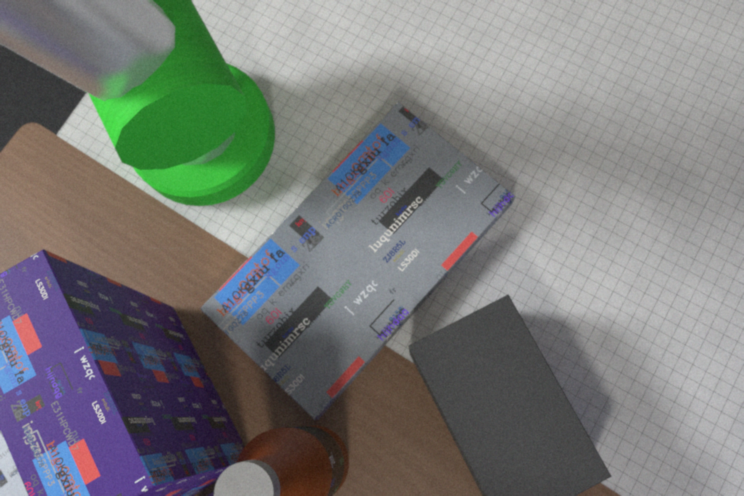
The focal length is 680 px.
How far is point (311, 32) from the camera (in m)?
0.660
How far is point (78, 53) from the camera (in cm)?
40.2
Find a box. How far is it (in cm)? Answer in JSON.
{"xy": [506, 407], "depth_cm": 49.1}
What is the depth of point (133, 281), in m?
0.611
